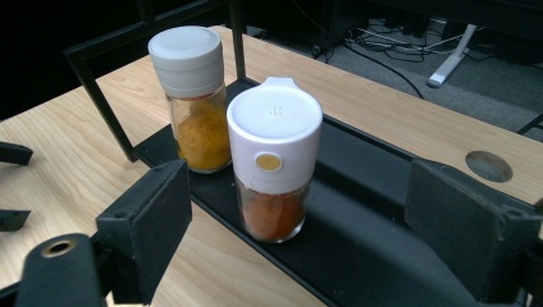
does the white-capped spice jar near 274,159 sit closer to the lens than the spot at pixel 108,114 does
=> Yes.
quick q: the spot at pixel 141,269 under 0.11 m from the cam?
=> Yes.
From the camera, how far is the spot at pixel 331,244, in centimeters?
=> 25 cm.
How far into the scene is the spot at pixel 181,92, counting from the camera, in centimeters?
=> 23 cm.
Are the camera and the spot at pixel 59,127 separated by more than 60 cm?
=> No.
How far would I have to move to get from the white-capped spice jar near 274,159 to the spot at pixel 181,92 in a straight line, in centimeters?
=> 11 cm.
